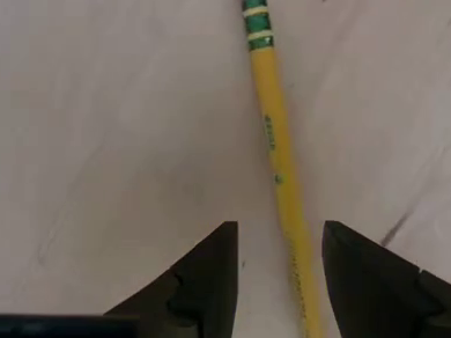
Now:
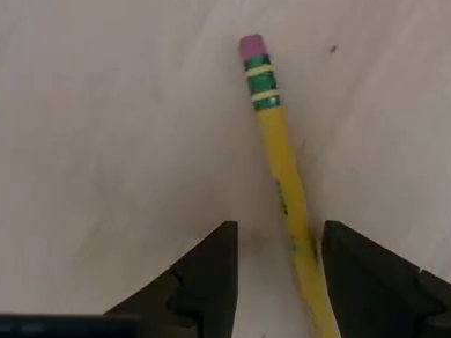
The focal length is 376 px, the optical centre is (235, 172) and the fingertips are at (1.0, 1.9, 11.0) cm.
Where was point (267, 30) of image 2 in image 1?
out of view
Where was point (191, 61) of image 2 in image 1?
[190, 0]
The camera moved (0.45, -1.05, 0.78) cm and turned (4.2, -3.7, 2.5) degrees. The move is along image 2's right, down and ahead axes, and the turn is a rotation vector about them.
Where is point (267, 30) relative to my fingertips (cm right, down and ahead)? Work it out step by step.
Match in image 1: out of view, so can't triangulate
Depth by eye ≈ 10.4 cm
Right of the camera = (x - centre x) * depth / focal length = (267 - 235) * 10.4 / 376 = 0.9 cm
Down from the camera = (y - centre y) * depth / focal length = (30 - 172) * 10.4 / 376 = -3.9 cm
From the fingertips = (right, down, depth) - fingertips = (0.9, -3.9, 10.4) - (1.0, 1.9, 11.0) = (-0.1, -5.8, -0.6) cm
Between the fingers? no
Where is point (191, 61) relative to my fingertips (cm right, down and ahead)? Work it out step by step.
Match in image 1: (190, 0)
Lens distortion: small
Without the rotation = (190, 0) rotated by (-4.2, 3.7, -2.5) degrees = (209, 35)
Parallax in y = 35 - 61 = -26 px
Pixels from centre = 35 - 172 = -137 px
Depth = (focal length * move down - pixels from centre * move ahead) / parallax = (376 * (-1.05) - (-137) * 0.78) / (-26) = (-394.8 - (-106.86)) / (-26) = -287.94 / (-26) = 11.1 cm
Right of the camera = (x - centre x) * depth / focal length = (191 - 235) * 11.1 / 376 = -1.3 cm
Down from the camera = (y - centre y) * depth / focal length = (61 - 172) * 11.1 / 376 = -3.3 cm
From the fingertips = (right, down, depth) - fingertips = (-1.3, -3.3, 11.1) - (1.0, 1.9, 11.0) = (-2.3, -5.2, 0.1) cm
Between the fingers? no
